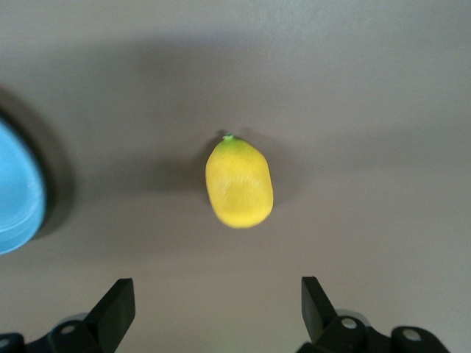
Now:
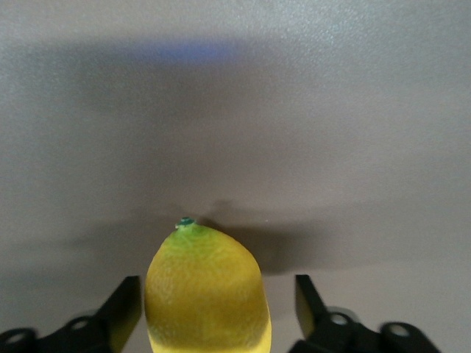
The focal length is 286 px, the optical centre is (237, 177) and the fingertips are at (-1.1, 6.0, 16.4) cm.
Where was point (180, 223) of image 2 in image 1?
[225, 135]
